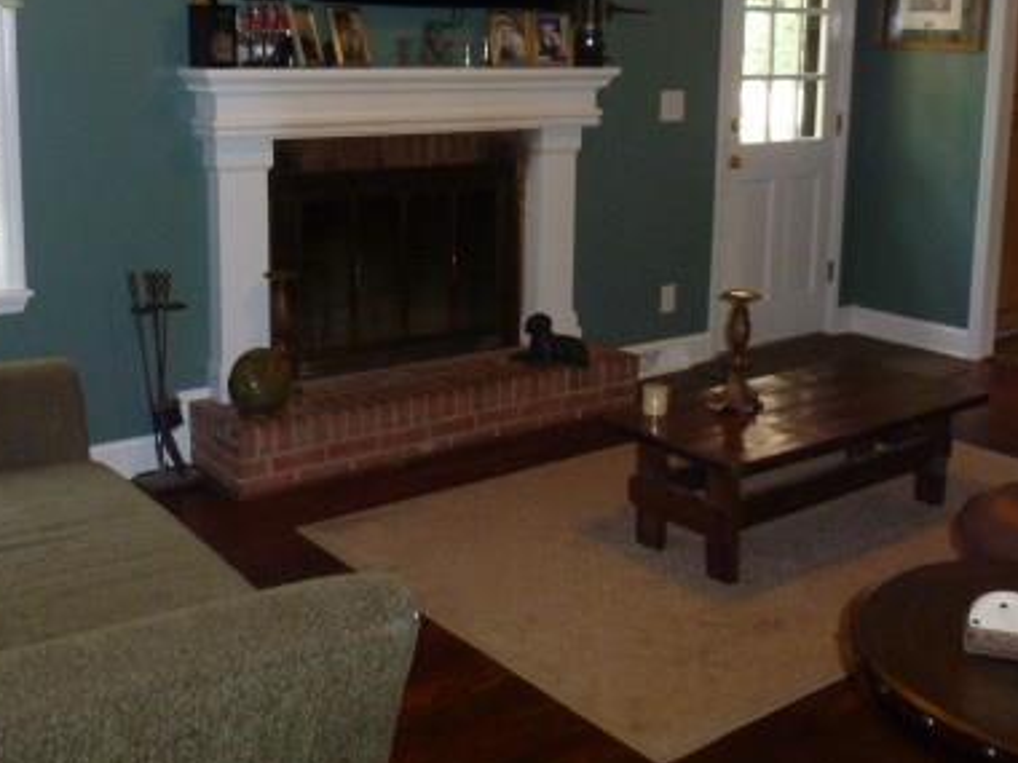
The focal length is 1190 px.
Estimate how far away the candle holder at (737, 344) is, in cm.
352.2
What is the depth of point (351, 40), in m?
4.054
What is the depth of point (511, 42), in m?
4.423
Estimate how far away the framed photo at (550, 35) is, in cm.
455.5
